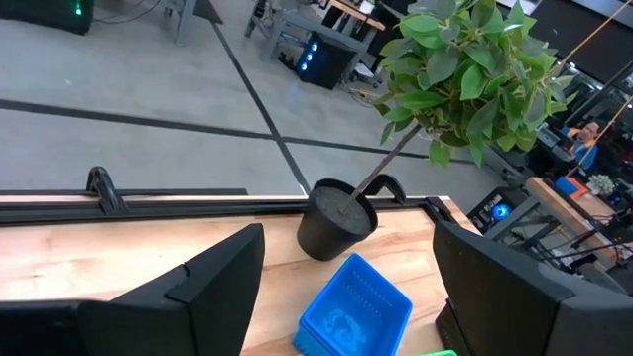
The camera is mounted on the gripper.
The front-to-back separation from the spot at 238,142 back to the spot at 230,42 is 1.3 m.
Between the spot at 188,96 and the spot at 455,135, the lens is nearest to the spot at 455,135.
Looking through the camera, the spot at 593,116 is about 3.8 m away.
Of the spot at 570,130 and the spot at 115,257, the more remote from the camera is the spot at 570,130.
